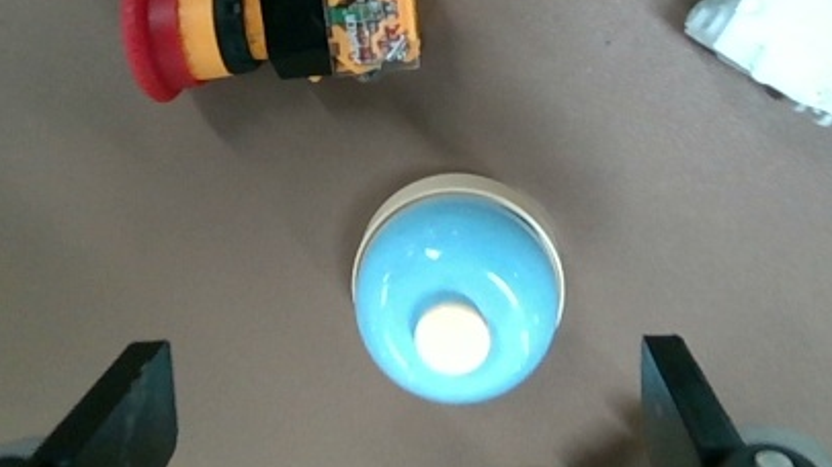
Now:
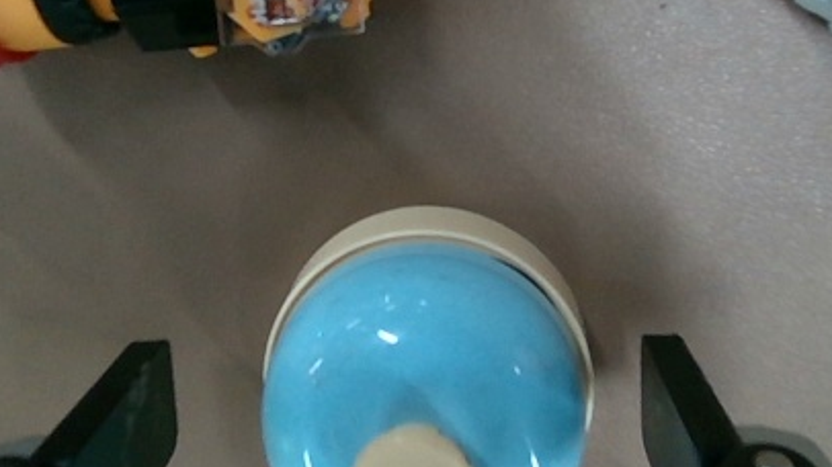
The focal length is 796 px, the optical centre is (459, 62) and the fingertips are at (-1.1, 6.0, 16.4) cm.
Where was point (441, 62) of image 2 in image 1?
[464, 78]
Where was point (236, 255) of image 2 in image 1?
[330, 205]
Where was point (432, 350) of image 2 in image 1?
[461, 261]
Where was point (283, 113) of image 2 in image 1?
[361, 113]
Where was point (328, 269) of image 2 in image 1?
[394, 213]
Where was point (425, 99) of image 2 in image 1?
[454, 102]
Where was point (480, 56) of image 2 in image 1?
[489, 74]
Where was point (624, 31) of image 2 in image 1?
[583, 58]
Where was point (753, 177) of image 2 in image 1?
[668, 152]
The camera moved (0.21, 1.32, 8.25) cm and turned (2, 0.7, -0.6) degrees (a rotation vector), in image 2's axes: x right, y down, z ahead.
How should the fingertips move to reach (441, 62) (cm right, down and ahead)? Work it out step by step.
In image 1: (464, 78)
Lens distortion: small
Corrected for the turn = (464, 78) rotated by (-2, -0.7, 0.6) degrees = (454, 106)
Parallax in y = 106 - 62 = 44 px
Pixels from centre = 106 - 62 = 44 px
Depth = (focal length * move down - pixels from centre * move ahead) / parallax = (796 * 1.32 - 44 * 8.25) / 44 = (1050.72 - 363) / 44 = 687.72 / 44 = 15.6 cm
Right of the camera = (x - centre x) * depth / focal length = (441 - 459) * 15.6 / 796 = -0.4 cm
Down from the camera = (y - centre y) * depth / focal length = (62 - 62) * 15.6 / 796 = 0.0 cm
Offset = (right, down, depth) - fingertips = (-0.4, 0.0, 15.6) - (-1.1, 6.0, 16.4) = (0.7, -6.0, -0.8) cm
If I closed now, would that point be between the fingertips? no
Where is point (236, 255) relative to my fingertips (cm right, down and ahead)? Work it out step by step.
In image 1: (330, 205)
Lens distortion: small
Corrected for the turn = (330, 205) rotated by (-2, -0.7, 0.6) degrees = (317, 233)
Parallax in x = 317 - 236 = 81 px
Pixels from centre = 317 - 459 = -142 px
Depth = (focal length * move right - pixels from centre * move ahead) / parallax = (796 * 0.21 - (-142) * 8.25) / 81 = (167.16 - (-1171.5)) / 81 = 1338.66 / 81 = 16.5 cm
Right of the camera = (x - centre x) * depth / focal length = (236 - 459) * 16.5 / 796 = -4.6 cm
Down from the camera = (y - centre y) * depth / focal length = (255 - 62) * 16.5 / 796 = 4.0 cm
Offset = (right, down, depth) - fingertips = (-4.6, 4.0, 16.5) - (-1.1, 6.0, 16.4) = (-3.5, -2.0, 0.1) cm
If I closed now, would that point be between the fingertips? no
